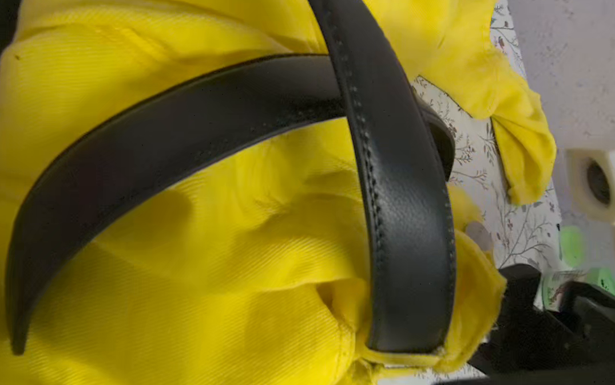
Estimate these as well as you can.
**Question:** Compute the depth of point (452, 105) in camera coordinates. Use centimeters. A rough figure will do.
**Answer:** 39 cm.

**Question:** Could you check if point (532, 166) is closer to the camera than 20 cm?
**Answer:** No.

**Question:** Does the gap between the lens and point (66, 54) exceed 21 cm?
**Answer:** No.

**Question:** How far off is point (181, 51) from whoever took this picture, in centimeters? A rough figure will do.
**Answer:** 12 cm.

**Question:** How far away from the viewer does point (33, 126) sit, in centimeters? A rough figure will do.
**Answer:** 11 cm.

